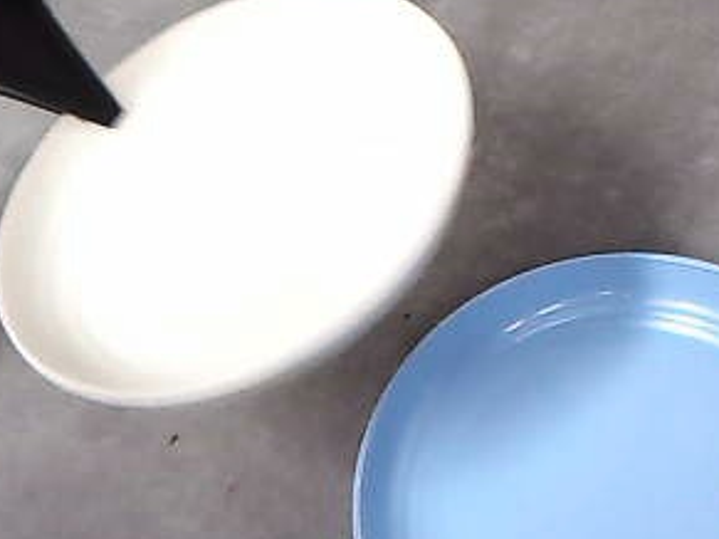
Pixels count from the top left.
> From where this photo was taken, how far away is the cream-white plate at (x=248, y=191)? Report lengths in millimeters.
Approximately 440 mm.
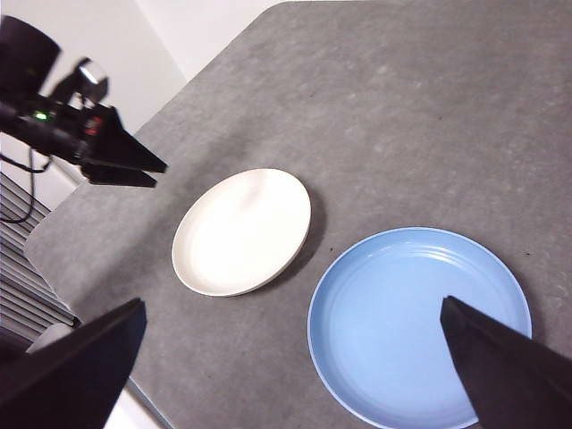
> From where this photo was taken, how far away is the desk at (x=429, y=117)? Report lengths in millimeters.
Approximately 551 mm.
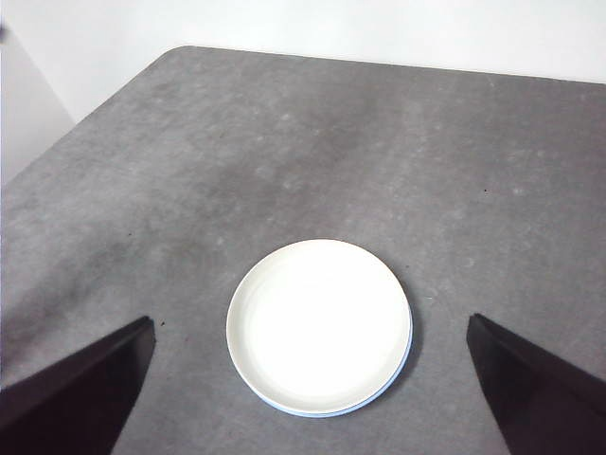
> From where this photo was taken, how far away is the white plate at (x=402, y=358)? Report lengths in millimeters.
Approximately 435 mm.
